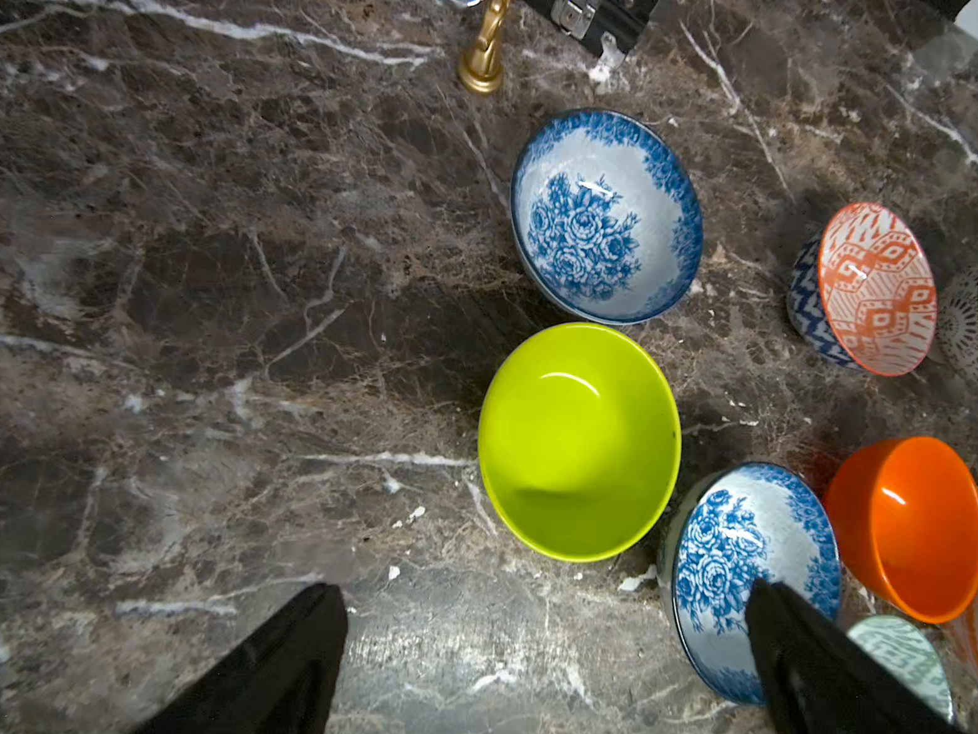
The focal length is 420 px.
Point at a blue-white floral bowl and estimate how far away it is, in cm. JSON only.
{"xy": [750, 527], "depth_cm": 28.4}
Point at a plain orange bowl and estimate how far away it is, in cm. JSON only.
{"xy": [903, 501], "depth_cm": 32.0}
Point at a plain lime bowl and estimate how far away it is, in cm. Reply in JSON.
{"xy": [578, 431], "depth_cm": 25.9}
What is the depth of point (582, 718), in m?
0.25
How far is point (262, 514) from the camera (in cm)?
21.1
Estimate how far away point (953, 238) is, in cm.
42.1
